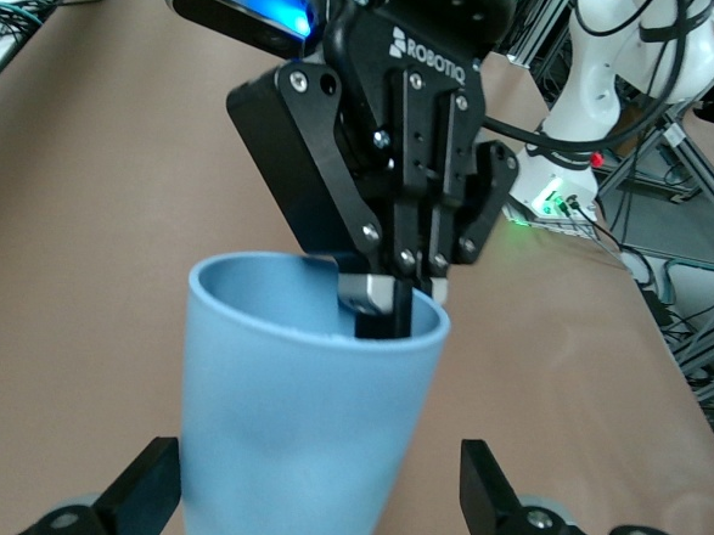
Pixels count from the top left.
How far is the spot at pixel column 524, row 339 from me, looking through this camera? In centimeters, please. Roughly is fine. 75 centimeters
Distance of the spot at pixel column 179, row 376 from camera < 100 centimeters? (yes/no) Yes
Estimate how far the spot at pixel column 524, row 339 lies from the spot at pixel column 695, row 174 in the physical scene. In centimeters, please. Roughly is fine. 104 centimeters
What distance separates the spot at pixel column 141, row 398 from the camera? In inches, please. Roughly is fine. 21 inches
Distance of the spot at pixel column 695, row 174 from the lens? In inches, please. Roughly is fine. 55 inches
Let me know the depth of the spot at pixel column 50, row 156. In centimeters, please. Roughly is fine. 70 centimeters
